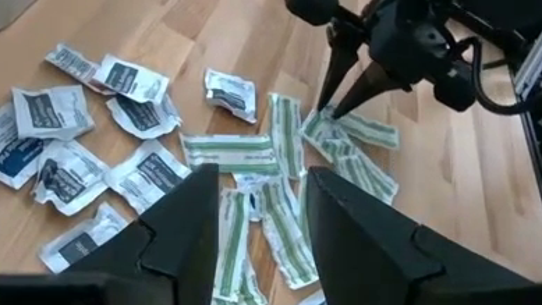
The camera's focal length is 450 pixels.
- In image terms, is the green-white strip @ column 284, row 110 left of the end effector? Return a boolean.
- false
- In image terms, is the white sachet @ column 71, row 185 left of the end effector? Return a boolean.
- true
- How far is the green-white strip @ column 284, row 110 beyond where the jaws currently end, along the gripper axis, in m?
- 0.310 metres
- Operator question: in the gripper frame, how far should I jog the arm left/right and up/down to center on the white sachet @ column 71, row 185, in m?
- left: 0.112 metres / down: 0.087 metres
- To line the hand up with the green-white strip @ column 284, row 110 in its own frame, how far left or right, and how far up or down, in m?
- right: 0.043 metres / down: 0.087 metres
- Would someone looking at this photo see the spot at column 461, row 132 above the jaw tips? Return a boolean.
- true
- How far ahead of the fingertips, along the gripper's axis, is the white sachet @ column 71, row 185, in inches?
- 6.4 inches
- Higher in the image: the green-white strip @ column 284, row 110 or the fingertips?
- the green-white strip @ column 284, row 110
